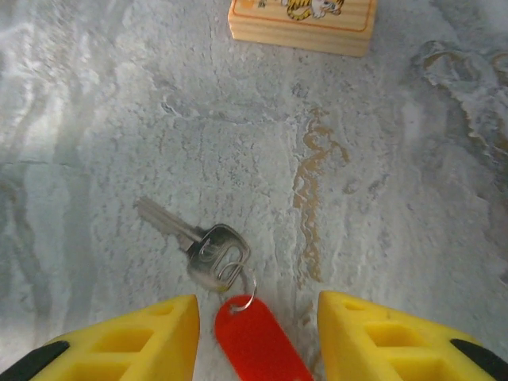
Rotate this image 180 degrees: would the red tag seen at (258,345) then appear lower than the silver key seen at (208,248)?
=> No
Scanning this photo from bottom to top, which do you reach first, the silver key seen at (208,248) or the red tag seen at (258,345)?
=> The red tag
